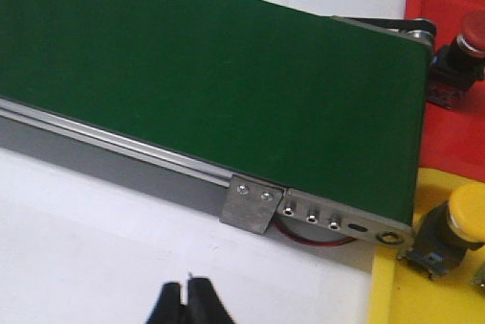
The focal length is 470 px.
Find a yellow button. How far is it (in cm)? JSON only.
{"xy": [465, 214], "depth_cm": 27.5}
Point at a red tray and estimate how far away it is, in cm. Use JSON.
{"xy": [453, 124], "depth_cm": 39.8}
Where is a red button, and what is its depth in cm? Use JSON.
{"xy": [474, 32], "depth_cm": 34.5}
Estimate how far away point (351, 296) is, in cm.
32.9
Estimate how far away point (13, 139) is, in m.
0.374
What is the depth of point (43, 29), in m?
0.333
